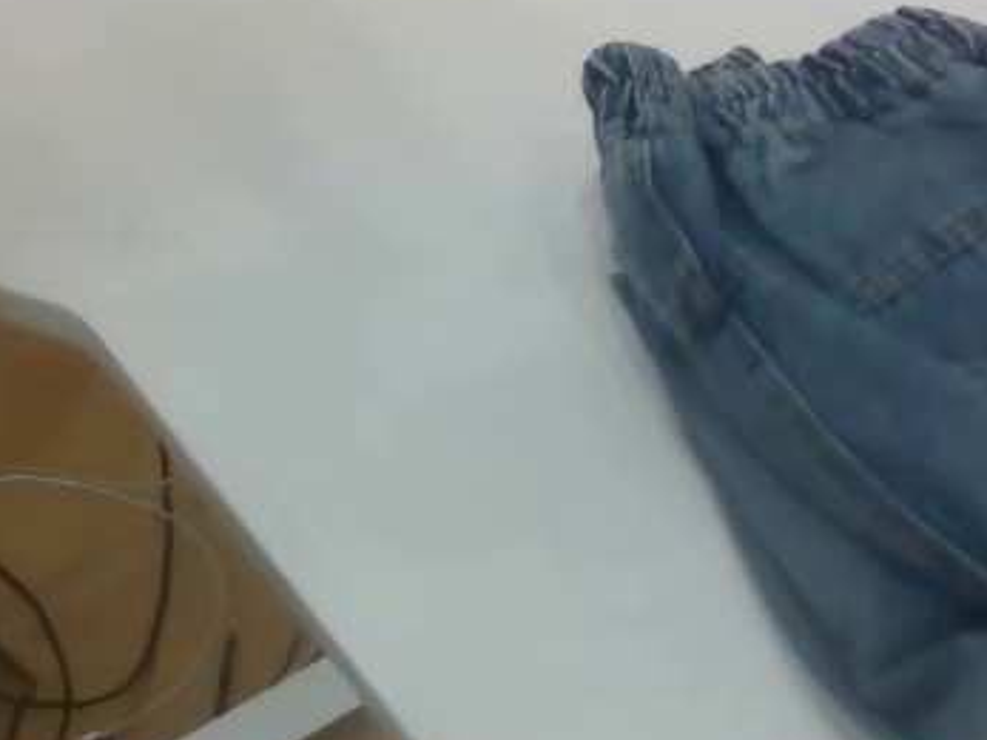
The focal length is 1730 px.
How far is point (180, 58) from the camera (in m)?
0.70
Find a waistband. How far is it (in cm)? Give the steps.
Location: (738, 98)
Edge pixels: (589, 104), (984, 57)
Span in pixels = √((984 - 589)² + (104 - 57)²) = 398 px
Actual span ≈ 13.5 cm
Distance = focal length · actual span / span in pixels = 1730 · 13.5 / 398 = 58.7 cm
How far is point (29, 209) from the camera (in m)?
0.66
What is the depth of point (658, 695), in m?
0.49
